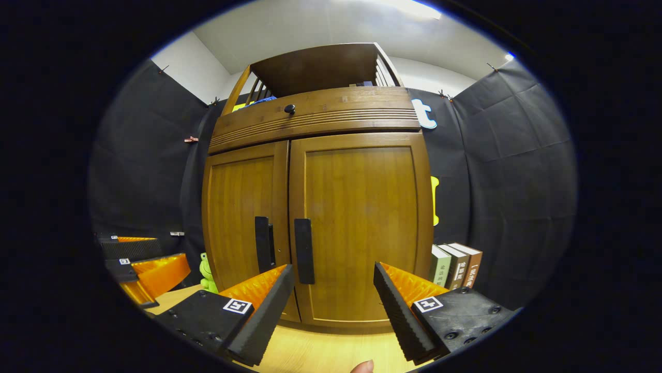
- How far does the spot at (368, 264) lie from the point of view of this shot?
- 278 mm
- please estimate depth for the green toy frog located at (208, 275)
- 398 mm
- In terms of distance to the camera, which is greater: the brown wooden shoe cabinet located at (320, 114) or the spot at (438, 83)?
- the spot at (438, 83)
